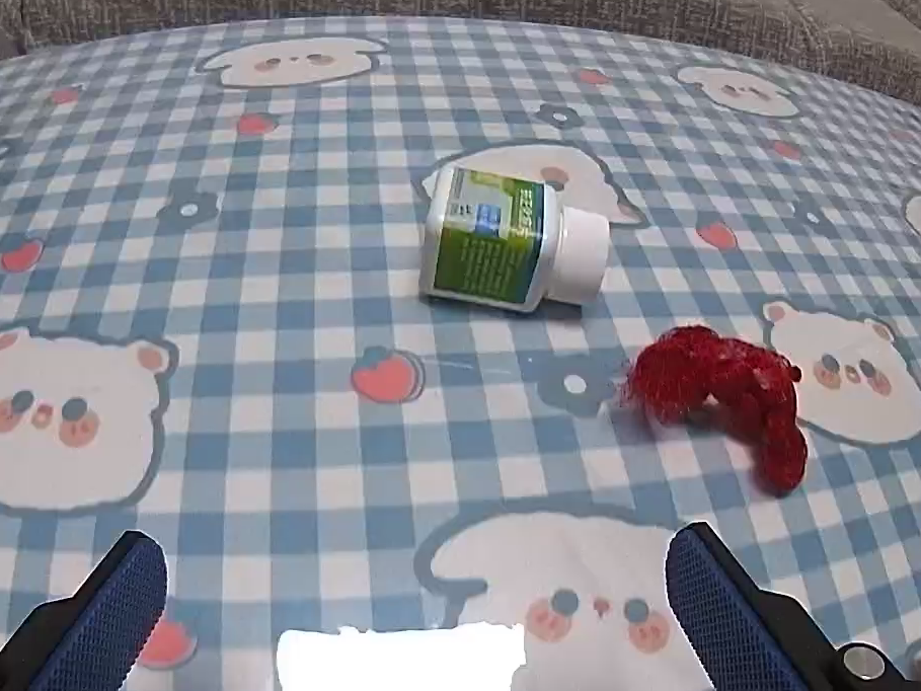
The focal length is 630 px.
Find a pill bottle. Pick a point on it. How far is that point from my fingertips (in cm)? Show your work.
Where the fingertips would meet: pixel (412, 529), depth ≈ 13.1 cm
Pill bottle: pixel (506, 243), depth ≈ 21.6 cm
Ahead = object depth - fingertip depth = 21.6 - 13.1 = 8.5 cm
Right of the fingertips ≈ 3.3 cm
Down from the fingertips ≈ -7.8 cm
Distance = sqrt(ahead^2 + right^2 + down^2) = sqrt(8.5^2 + 3.3^2 + (-7.8)^2) = 12.0 cm
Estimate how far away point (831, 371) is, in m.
0.24
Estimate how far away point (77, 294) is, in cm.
24.1
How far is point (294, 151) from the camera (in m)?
0.31
